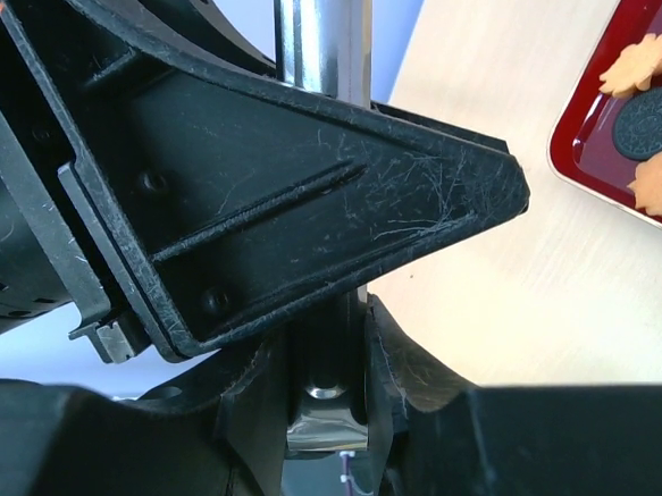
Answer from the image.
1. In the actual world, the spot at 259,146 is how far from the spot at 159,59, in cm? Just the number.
2.6
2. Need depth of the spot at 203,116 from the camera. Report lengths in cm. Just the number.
9.6
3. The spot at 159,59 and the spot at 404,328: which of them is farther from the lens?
spot at 404,328
